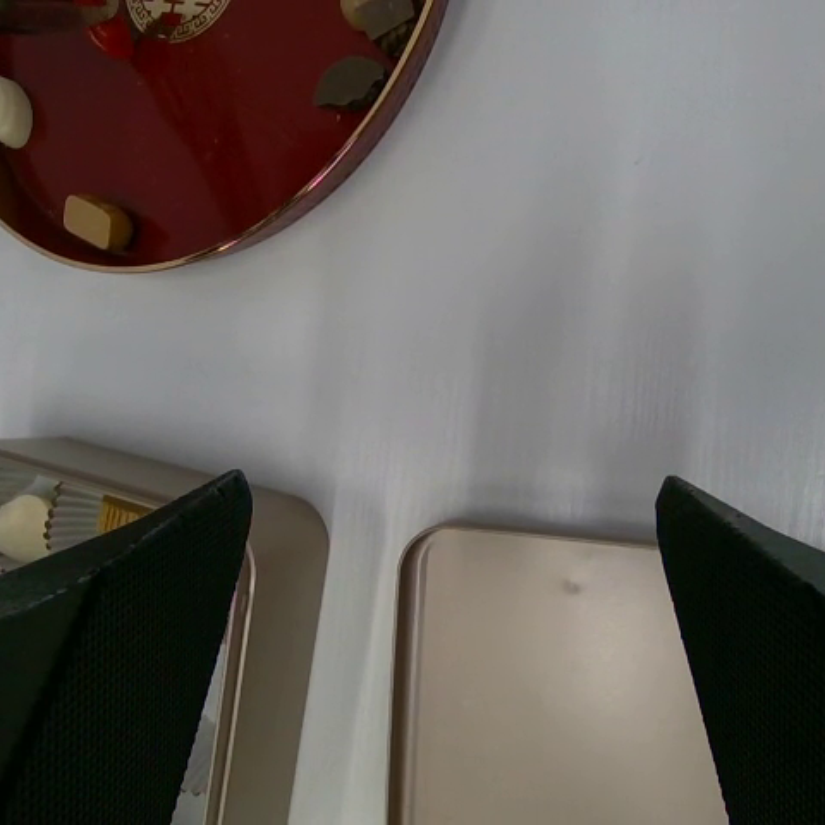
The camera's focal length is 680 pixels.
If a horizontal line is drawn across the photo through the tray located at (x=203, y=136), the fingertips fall below it.
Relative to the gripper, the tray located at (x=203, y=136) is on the left.
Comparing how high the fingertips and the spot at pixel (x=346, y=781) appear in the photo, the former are higher.
